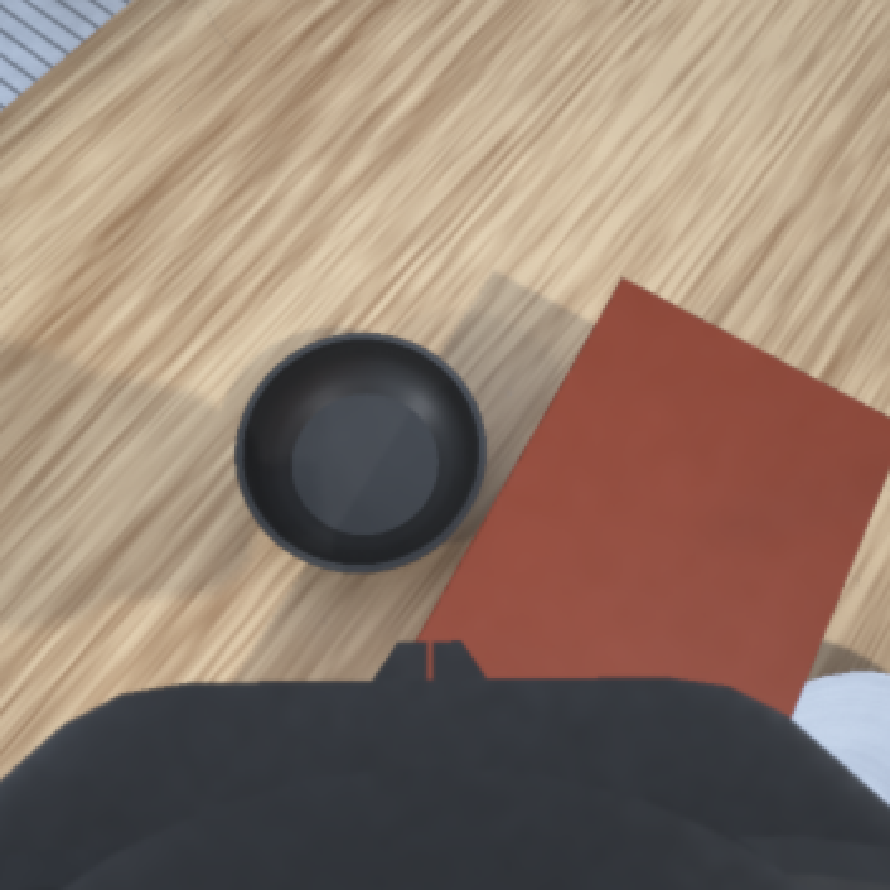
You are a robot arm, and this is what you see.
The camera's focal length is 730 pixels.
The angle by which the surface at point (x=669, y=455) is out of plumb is 90°.
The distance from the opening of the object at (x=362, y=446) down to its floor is 0.8 in.
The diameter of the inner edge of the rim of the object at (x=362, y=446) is 3.4 in.
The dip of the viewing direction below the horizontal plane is 73°.
